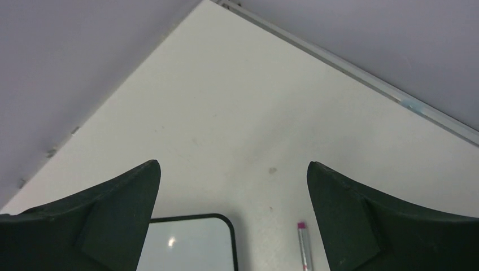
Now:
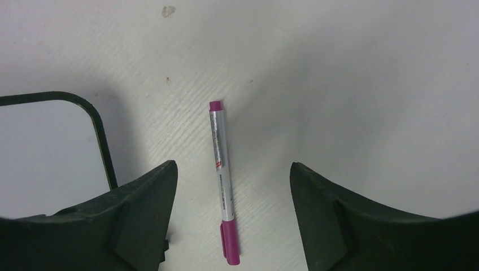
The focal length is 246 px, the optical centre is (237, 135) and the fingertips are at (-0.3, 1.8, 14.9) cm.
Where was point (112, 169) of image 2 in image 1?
[237, 265]
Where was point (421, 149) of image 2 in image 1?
out of view
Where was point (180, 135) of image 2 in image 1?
[278, 246]
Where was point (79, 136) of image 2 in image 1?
[222, 240]
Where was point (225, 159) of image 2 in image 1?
[309, 262]
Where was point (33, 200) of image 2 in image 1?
out of view
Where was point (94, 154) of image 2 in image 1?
[228, 253]
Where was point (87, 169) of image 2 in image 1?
[223, 262]
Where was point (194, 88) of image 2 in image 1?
[287, 214]
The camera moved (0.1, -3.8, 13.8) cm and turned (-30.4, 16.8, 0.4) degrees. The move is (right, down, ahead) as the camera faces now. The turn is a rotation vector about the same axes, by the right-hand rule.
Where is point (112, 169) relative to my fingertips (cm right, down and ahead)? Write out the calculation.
In image 1: (237, 265)
Lens distortion: small
With the camera's turn undone = (237, 265) rotated by (30.4, -16.8, -0.4) degrees = (166, 126)
Parallax in x = 166 - 112 = 54 px
Pixels from centre = 166 - 237 = -71 px
Depth = (focal length × move right - pixels from centre × move ahead) / parallax = (246 × 0.1 - (-71) × 13.8) / 54 = (24.6 - (-979.8)) / 54 = 1004.4 / 54 = 18.6 cm
Right of the camera = (x - centre x) × depth / focal length = (112 - 237) × 18.6 / 246 = -9.5 cm
Down from the camera = (y - centre y) × depth / focal length = (169 - 135) × 18.6 / 246 = 2.6 cm
From the fingertips = (right, down, depth) - fingertips = (-9.5, 2.6, 18.6) - (-0.3, 1.8, 14.9) = (-9.2, 0.8, 3.7) cm
Is that point where the fingertips would close? no
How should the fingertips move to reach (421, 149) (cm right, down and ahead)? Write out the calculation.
In image 1: out of view, so can't triangulate
Depth by eye ≈ 19.8 cm
Right of the camera ≈ 15.0 cm
Down from the camera ≈ 1.2 cm
From the fingertips = (right, down, depth) - fingertips = (15.0, 1.2, 19.8) - (-0.3, 1.8, 14.9) = (15.3, -0.6, 4.9) cm
Is that point where the fingertips would close? no
